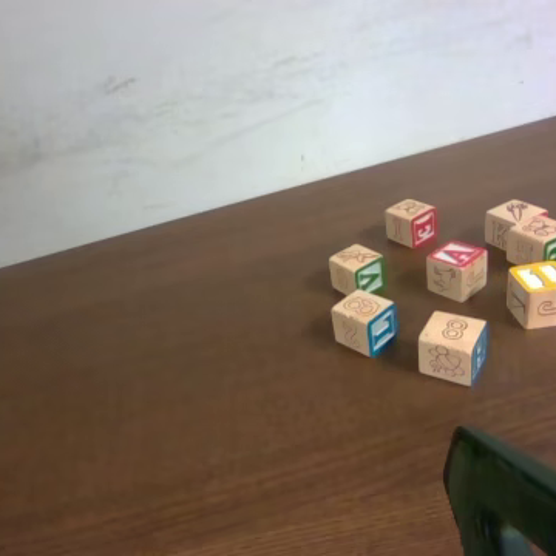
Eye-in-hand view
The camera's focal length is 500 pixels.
Facing the camera, which way do I nudge the blue-marked block at <453, 348> so it gets nearer the yellow-faced block at <542, 294>, my right or left?
[A] left
[B] right

[A]

To put a marker next to the blue-marked block at <453, 348> on the side farthest from the yellow-faced block at <542, 294>, should it go on the right or left of the blue-marked block at <453, 348> in the photo?
[A] right
[B] left

[B]

